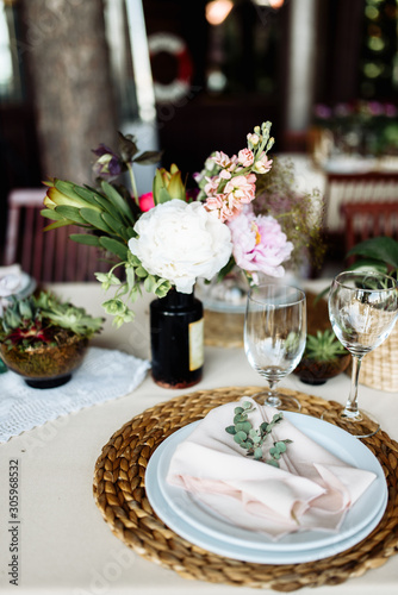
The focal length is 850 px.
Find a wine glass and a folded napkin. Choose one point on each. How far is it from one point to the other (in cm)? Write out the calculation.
Wine glass: at (275, 337), depth ≈ 115.8 cm
Folded napkin: at (265, 483), depth ≈ 97.5 cm
Gap in the image plane ≈ 16.3 cm
Depth gap = 115.8 − 97.5 = 18.3 cm
Distance = √(gap in the image plane² + depth gap²) = √(16.3² + 18.3²) = 24.5 cm
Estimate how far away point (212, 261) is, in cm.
112.2
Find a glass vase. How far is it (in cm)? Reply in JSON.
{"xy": [176, 339], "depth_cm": 125.9}
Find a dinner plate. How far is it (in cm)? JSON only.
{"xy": [260, 543], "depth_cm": 92.9}
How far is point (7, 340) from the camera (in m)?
1.233
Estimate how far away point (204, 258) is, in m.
1.111
